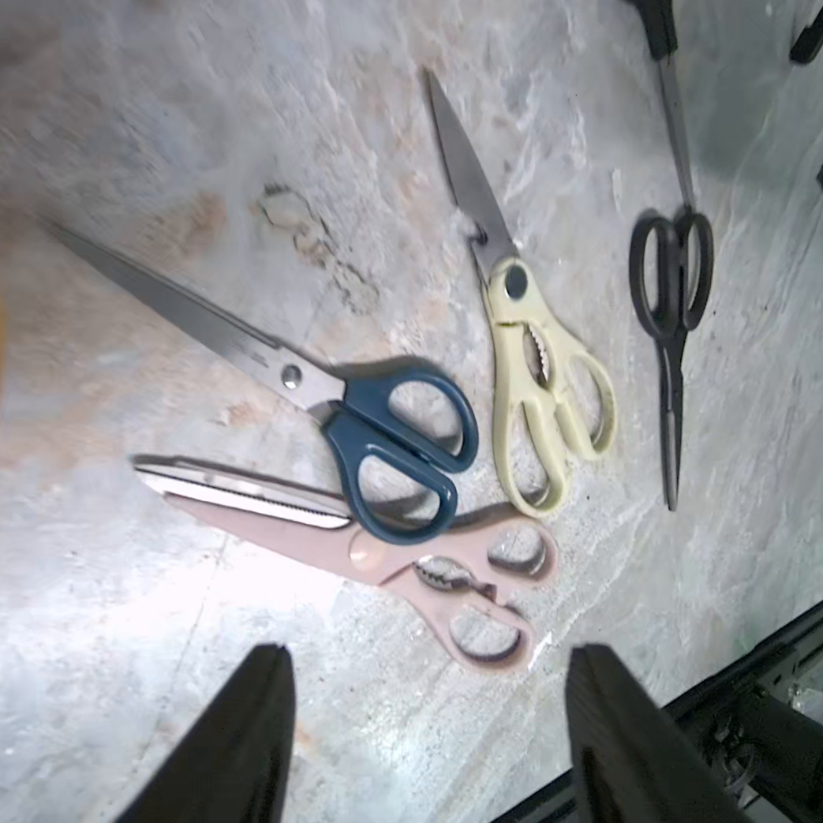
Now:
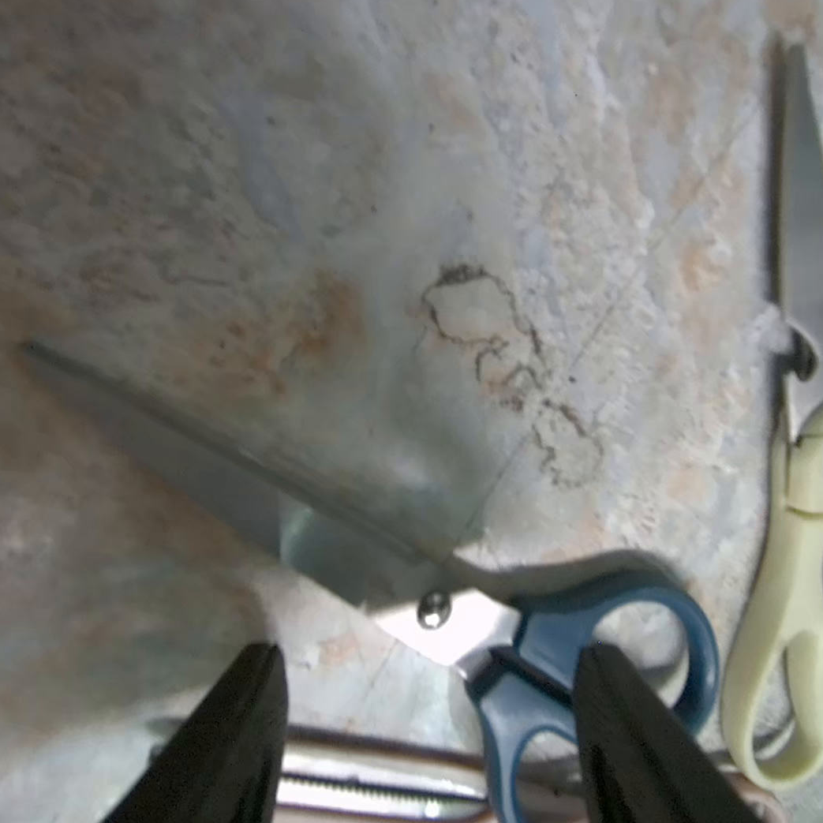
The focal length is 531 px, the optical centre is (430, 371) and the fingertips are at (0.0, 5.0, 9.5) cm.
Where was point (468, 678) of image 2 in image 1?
[319, 422]
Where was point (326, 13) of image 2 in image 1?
[186, 63]
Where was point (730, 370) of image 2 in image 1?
[444, 245]
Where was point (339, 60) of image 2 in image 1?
[195, 83]
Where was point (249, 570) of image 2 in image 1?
[180, 359]
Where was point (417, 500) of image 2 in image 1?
[273, 318]
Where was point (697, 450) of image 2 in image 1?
[436, 293]
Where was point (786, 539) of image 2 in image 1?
[500, 343]
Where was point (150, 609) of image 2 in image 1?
[126, 382]
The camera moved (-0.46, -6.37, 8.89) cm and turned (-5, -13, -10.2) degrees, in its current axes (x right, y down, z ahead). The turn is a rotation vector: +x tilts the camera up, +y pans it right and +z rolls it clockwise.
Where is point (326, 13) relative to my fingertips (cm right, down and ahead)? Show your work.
Match in image 1: (186, 63)
Lens distortion: small, but non-square pixels can throw off triangulation
Depth ≈ 7.8 cm
Right of the camera ≈ -1.5 cm
Down from the camera ≈ -4.9 cm
Offset = (right, down, depth) - fingertips = (-1.5, -4.9, 7.8) - (0.0, 5.0, 9.5) = (-1.5, -9.9, -1.7) cm
Between the fingers? no
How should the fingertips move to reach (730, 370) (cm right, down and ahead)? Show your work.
Match in image 1: (444, 245)
Lens distortion: small, but non-square pixels can throw off triangulation
Depth ≈ 12.8 cm
Right of the camera = (x - centre x) × depth / focal length = (730 - 430) × 12.8 / 531 = 7.2 cm
Down from the camera = (y - centre y) × depth / focal length = (370 - 371) × 12.8 / 531 = 0.0 cm
Offset = (right, down, depth) - fingertips = (7.2, 0.0, 12.8) - (0.0, 5.0, 9.5) = (7.2, -5.0, 3.3) cm
Between the fingers? no
